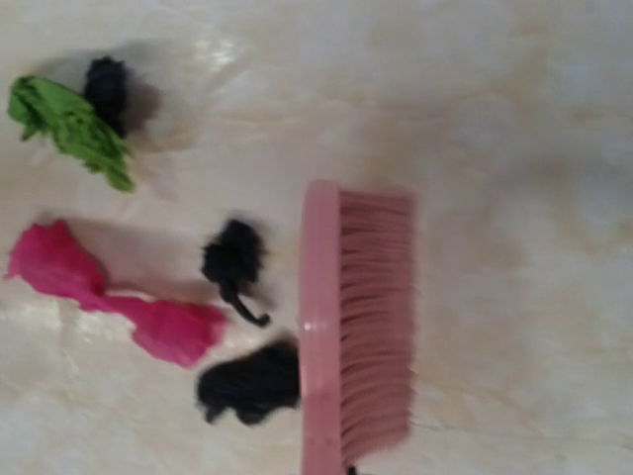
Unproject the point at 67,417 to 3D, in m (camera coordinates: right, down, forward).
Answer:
(-0.125, 0.092, 0.235)

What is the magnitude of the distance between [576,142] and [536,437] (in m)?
0.142

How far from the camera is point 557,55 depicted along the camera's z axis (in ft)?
0.640

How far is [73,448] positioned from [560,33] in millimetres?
307

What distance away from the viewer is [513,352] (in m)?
0.218

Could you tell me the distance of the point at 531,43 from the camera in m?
0.195

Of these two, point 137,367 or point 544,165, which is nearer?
point 544,165

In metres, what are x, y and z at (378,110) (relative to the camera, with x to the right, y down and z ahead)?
(0.027, -0.052, 0.203)

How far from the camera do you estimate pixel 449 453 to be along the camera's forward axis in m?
0.229

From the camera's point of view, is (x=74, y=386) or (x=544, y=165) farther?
(x=74, y=386)

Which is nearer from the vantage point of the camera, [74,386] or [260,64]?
[260,64]

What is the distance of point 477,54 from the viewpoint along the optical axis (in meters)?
0.197

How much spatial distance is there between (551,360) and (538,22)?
151 millimetres

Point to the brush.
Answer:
(356,328)

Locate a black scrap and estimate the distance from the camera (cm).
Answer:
(242, 380), 21.9 cm

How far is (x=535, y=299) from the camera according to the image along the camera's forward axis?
21.4cm

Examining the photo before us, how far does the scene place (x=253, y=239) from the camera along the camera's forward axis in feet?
0.696

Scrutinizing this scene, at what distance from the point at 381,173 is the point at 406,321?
6.4 cm

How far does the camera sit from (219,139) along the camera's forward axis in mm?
207
